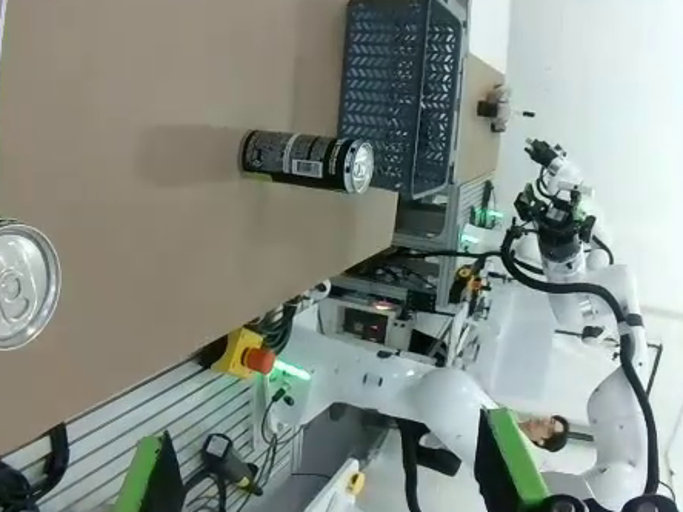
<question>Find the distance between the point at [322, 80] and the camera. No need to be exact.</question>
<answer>Roughly 75 cm.</answer>
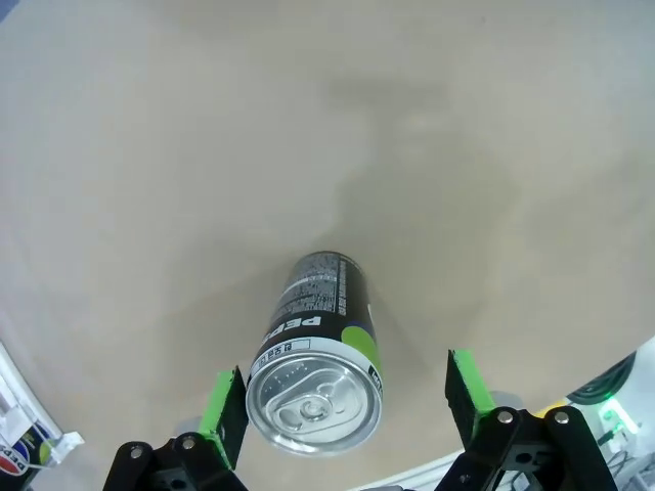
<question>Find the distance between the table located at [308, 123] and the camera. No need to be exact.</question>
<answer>Roughly 24 cm.</answer>
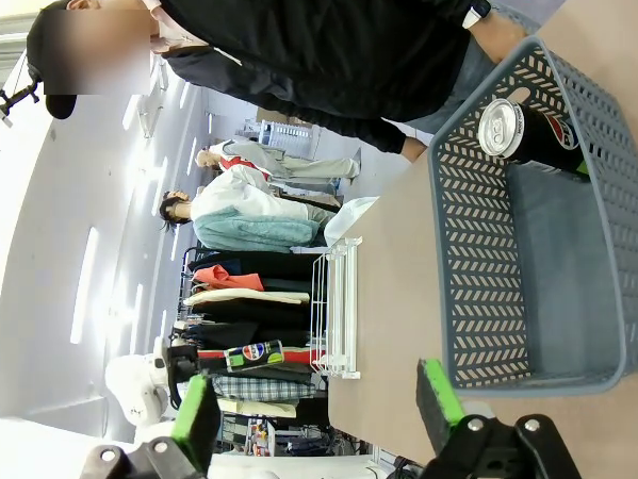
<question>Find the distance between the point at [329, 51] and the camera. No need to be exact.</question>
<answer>Roughly 63 cm.</answer>
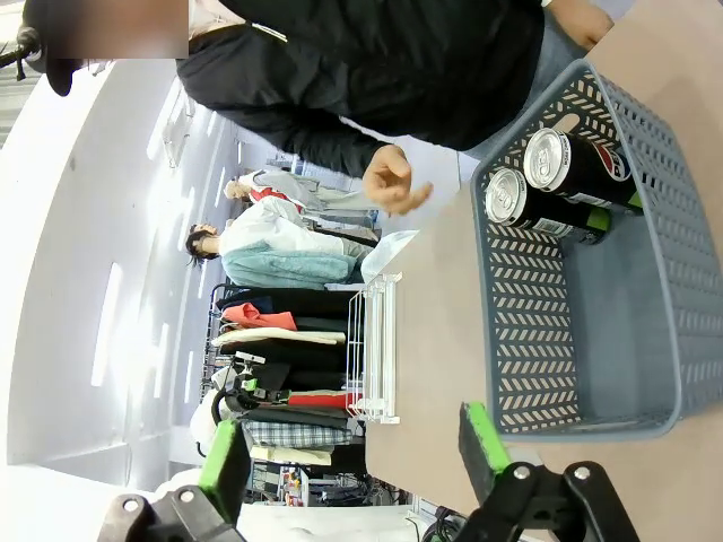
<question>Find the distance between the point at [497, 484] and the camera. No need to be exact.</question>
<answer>Roughly 9 cm.</answer>
